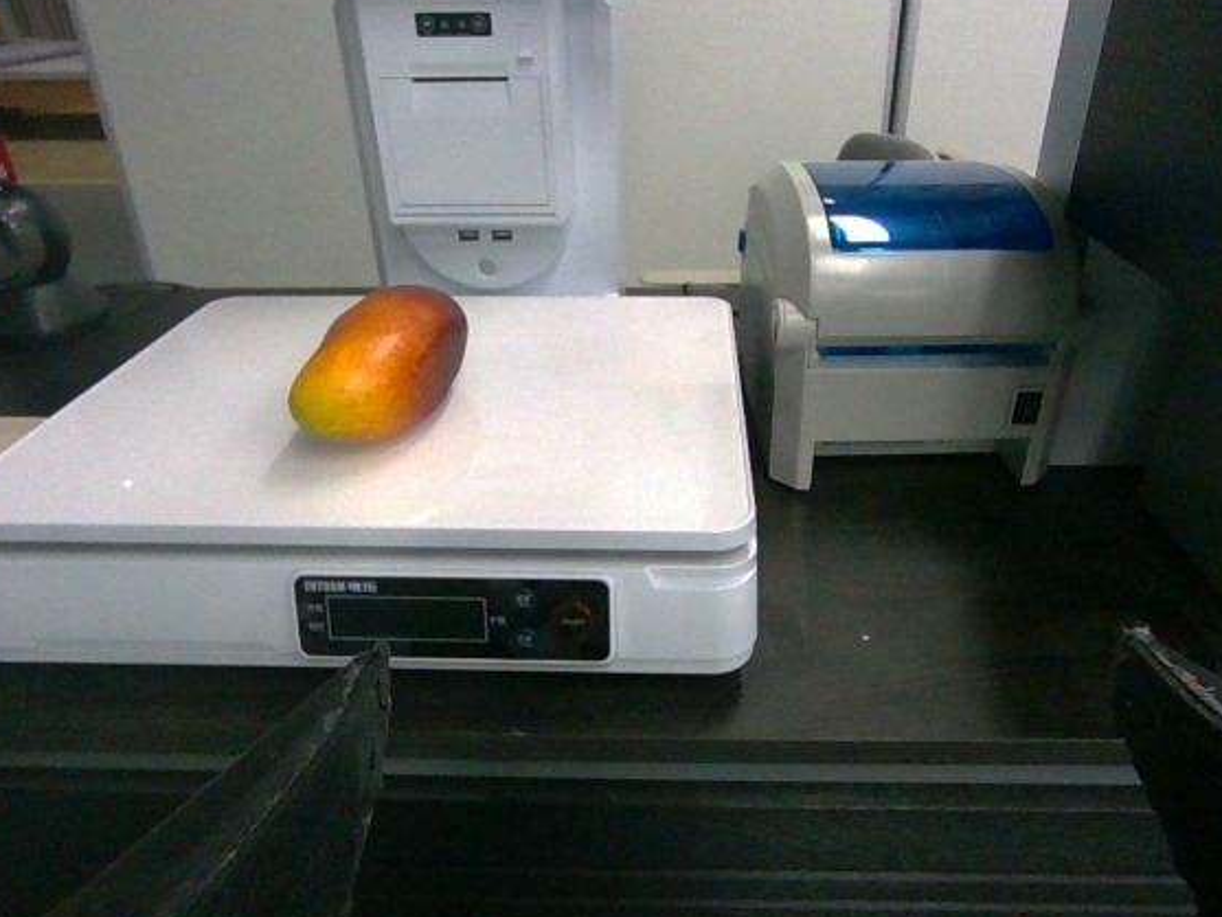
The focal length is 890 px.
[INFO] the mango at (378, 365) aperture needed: 6 cm.
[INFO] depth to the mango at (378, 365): 40 cm.
